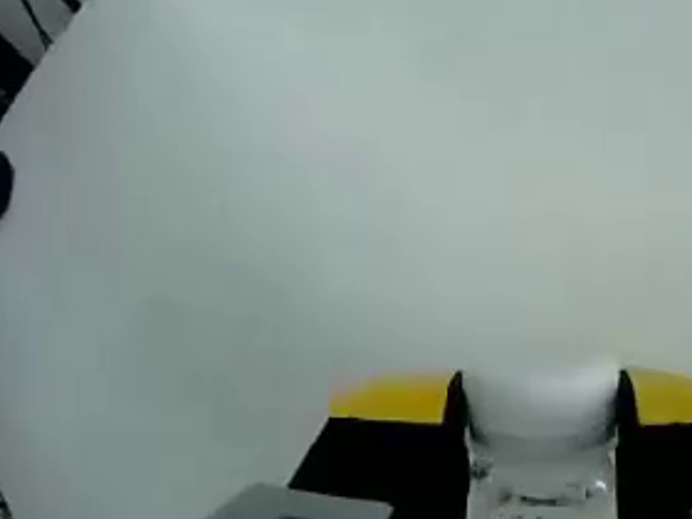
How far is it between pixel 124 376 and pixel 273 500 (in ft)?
0.802

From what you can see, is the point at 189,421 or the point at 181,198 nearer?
the point at 189,421

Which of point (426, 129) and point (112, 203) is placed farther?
point (112, 203)

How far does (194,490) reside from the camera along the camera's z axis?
0.815 ft

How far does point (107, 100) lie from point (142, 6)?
0.313ft

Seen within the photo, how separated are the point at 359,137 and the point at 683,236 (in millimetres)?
160

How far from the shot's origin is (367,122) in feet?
0.846

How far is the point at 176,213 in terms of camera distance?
0.980ft

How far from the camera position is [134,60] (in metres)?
0.372

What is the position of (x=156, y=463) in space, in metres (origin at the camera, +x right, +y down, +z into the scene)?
(-0.112, 0.114, 0.262)

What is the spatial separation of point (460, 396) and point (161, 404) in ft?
0.701

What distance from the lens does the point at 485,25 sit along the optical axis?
0.244 m

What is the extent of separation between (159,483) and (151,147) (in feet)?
0.663

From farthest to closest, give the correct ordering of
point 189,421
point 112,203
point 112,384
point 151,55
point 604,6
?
point 151,55 → point 112,203 → point 112,384 → point 189,421 → point 604,6

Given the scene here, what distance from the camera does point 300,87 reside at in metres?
0.284

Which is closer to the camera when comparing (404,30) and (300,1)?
(404,30)

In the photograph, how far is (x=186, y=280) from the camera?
0.281m

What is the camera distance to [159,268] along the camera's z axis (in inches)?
11.55

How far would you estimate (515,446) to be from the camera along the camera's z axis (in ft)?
0.337

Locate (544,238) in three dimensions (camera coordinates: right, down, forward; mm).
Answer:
(81, -8, 204)

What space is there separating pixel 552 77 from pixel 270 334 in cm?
18.3

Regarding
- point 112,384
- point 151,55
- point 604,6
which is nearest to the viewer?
point 604,6

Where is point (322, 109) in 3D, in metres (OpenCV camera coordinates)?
(-0.014, -0.078, 0.273)
